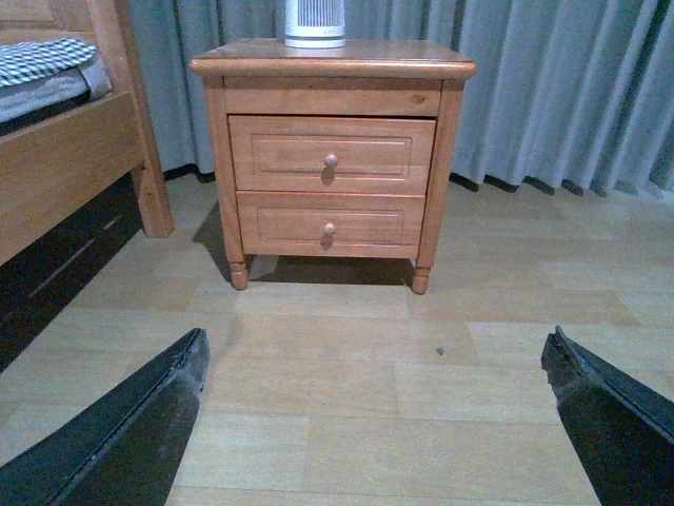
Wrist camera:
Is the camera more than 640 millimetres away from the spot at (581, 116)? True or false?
true
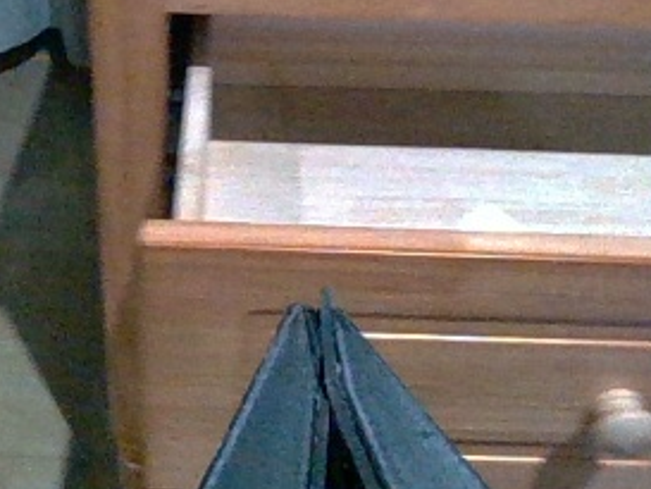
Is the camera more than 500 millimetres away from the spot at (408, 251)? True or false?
false
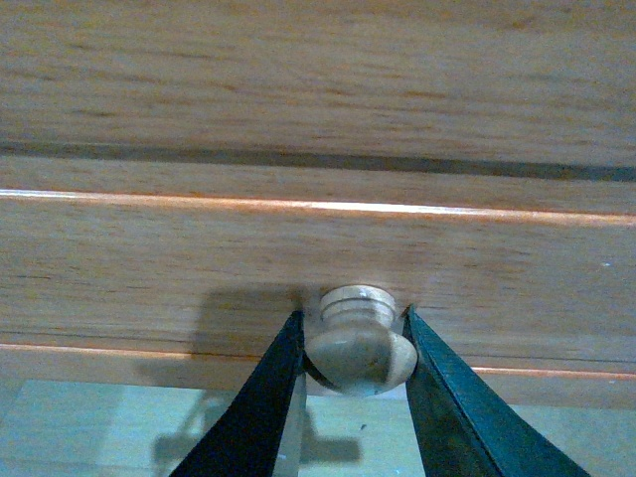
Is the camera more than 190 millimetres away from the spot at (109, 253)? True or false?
false
